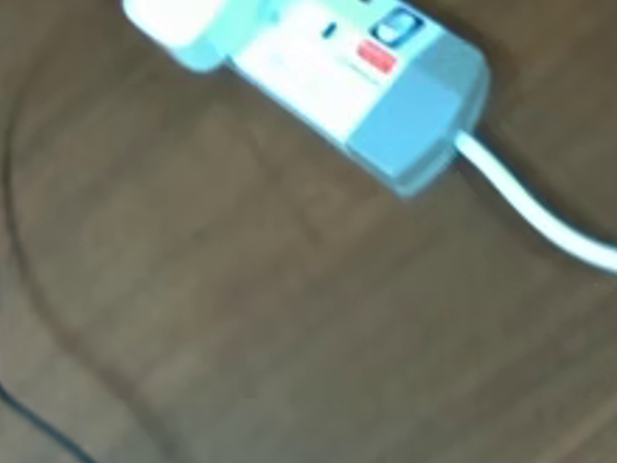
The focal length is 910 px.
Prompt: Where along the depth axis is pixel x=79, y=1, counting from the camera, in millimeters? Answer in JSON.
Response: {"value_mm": 491}

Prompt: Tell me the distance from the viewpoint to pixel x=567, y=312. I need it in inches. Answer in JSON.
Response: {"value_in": 13.6}

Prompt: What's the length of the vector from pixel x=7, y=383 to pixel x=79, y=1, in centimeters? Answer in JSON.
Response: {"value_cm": 20.3}

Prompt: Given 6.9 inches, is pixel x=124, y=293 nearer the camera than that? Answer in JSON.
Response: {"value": false}

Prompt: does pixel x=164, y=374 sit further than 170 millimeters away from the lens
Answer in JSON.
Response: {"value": true}

